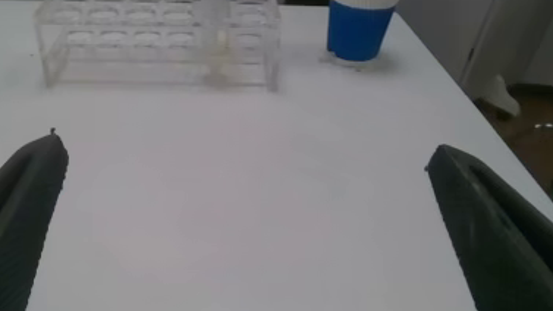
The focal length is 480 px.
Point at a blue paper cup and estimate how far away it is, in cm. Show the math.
Position in the image: (363, 5)
Opposite edges: (330, 13), (390, 16)
Size in the image = √((390 - 330)² + (16 - 13)²) = 60 px
Real size ≈ 6.2 cm
Depth = focal length × real size / size in the image = 480 × 6.2 / 60 = 49.6 cm
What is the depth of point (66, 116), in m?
0.448
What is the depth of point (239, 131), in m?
0.432
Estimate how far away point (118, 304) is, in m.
0.290
